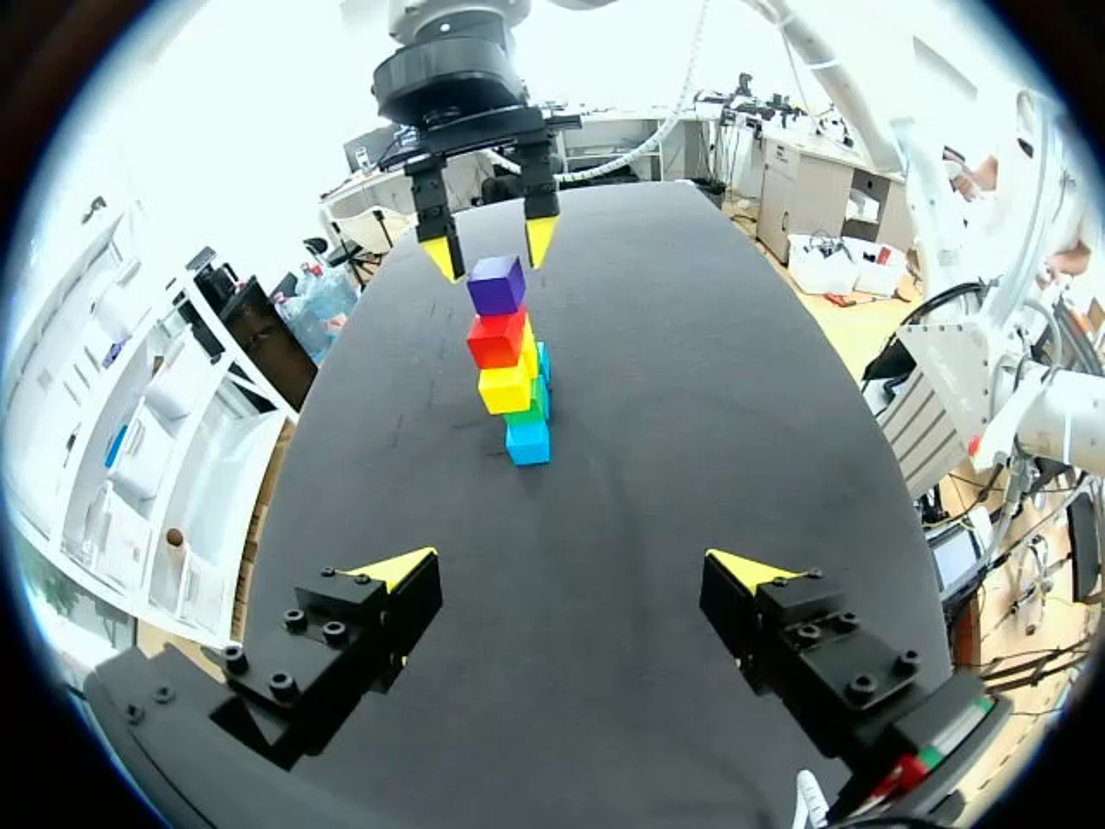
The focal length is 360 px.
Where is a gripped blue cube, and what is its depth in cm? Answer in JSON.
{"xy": [527, 439], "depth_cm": 28.8}
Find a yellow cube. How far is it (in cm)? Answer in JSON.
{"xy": [505, 387], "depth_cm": 25.0}
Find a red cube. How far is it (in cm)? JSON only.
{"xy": [492, 335], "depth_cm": 23.6}
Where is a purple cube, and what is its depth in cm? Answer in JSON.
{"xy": [496, 284], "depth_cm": 22.5}
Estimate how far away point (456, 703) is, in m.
0.198
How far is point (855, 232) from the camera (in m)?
1.511
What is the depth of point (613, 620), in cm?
22.7
